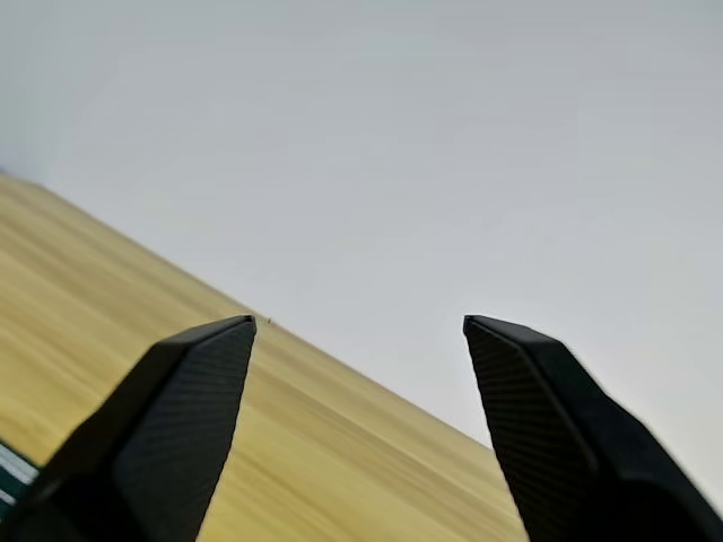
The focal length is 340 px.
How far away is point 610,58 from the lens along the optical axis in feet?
1.604

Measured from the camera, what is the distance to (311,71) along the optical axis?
58.3cm

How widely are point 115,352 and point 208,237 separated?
1.099 ft

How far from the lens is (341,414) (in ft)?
1.694

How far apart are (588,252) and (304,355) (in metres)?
0.513

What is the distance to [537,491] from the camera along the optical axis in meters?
0.068

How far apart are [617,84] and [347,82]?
15.97 inches

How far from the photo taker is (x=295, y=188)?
0.625 meters

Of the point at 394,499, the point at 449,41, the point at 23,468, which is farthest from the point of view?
the point at 449,41

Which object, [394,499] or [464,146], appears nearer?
[394,499]

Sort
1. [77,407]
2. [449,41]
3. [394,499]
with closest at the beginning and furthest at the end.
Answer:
[77,407], [394,499], [449,41]

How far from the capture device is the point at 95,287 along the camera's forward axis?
503 millimetres

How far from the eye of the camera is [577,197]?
0.534 m

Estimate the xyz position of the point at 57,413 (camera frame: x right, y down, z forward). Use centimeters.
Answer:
(-24.4, 9.9, 27.4)

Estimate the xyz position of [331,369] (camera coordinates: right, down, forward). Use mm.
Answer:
(-56, 149, 649)

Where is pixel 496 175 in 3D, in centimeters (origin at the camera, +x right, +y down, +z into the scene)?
(21.9, -18.7, 55.5)

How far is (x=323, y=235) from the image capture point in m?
0.630

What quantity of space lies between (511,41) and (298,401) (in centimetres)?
61.7

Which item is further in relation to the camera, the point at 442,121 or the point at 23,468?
the point at 442,121

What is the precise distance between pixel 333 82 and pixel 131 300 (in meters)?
0.478

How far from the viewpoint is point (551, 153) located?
531 millimetres

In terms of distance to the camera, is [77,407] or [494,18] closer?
[77,407]

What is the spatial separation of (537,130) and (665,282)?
304 millimetres
